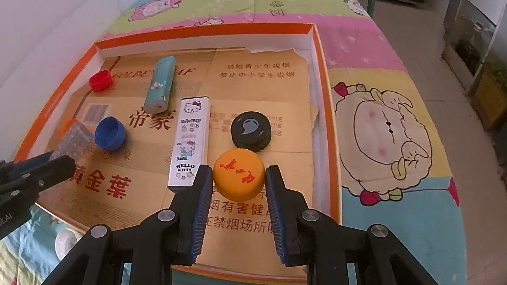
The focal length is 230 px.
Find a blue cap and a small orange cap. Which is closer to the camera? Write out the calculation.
Blue cap: pixel (110, 133), depth ≈ 18.0 cm
Small orange cap: pixel (239, 172), depth ≈ 12.0 cm
Comparison: 12.0 < 18.0
Answer: small orange cap
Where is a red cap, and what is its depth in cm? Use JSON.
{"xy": [101, 78], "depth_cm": 23.5}
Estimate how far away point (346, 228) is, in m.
0.072
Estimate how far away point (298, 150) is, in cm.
16.1
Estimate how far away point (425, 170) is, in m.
0.132
